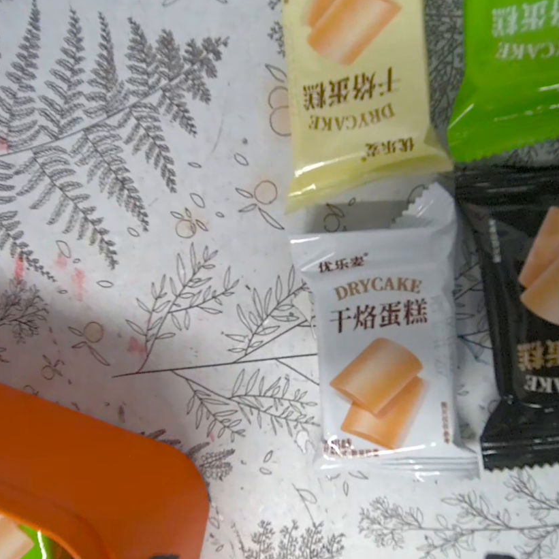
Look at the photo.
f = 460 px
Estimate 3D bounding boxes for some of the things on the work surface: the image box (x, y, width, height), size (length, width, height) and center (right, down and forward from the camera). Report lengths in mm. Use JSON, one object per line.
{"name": "white snack packet", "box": [290, 183, 189, 295], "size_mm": [83, 50, 18], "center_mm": [35, 20, 148]}

